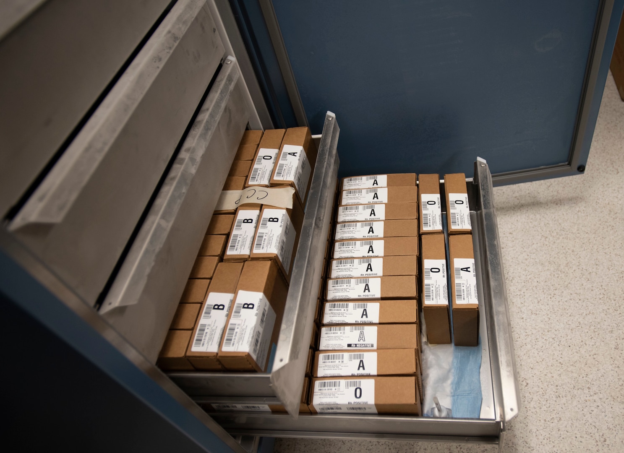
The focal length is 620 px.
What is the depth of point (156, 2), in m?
0.850
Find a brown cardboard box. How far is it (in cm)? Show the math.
Position in the image: (463, 290)
Edge pixels: (461, 235), (467, 345)
Size in pixels = √((467 − 461)² + (345 − 235)²) = 110 px
Real size ≈ 17.7 cm
Distance from the camera = focal length × real size ÷ size in pixels = 620 × 17.7 ÷ 110 = 99.8 cm
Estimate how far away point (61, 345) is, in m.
0.657
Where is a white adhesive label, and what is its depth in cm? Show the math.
Position in the image: (250, 326)
Edge pixels: (252, 291), (256, 363)
Size in pixels = √((256 − 252)² + (363 − 291)²) = 72 px
Real size ≈ 9.8 cm
Distance from the camera = focal length × real size ÷ size in pixels = 620 × 9.8 ÷ 72 = 84.4 cm
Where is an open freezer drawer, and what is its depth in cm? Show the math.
Position in the image: (304, 321)
Edge pixels: (197, 401), (503, 281)
Size in pixels = √((503 − 197)² + (401 − 281)²) = 329 px
Real size ≈ 49.1 cm
Distance from the camera = focal length × real size ÷ size in pixels = 620 × 49.1 ÷ 329 = 92.5 cm
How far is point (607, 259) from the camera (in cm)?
123.6
